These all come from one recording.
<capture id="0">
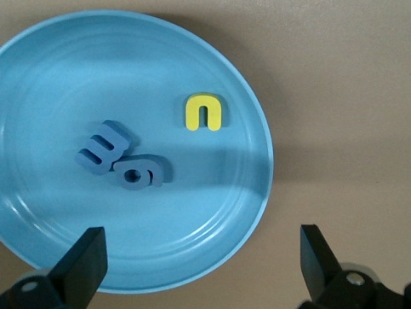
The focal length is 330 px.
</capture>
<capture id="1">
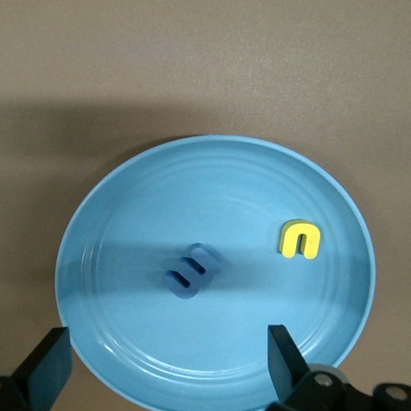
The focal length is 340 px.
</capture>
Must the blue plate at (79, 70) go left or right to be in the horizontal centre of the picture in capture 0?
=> Right.
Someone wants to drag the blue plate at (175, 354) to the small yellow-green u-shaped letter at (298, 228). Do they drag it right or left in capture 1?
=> Right.
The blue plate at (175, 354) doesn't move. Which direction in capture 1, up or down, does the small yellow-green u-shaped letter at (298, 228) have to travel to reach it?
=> Down.
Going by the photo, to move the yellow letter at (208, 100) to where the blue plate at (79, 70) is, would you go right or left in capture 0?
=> Left.
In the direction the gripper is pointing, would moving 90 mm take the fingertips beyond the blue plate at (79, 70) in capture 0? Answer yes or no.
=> Yes.
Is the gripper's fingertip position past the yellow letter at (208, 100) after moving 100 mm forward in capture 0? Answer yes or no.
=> Yes.
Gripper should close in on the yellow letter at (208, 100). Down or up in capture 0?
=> Up.
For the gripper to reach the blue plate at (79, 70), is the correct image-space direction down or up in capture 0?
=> Up.
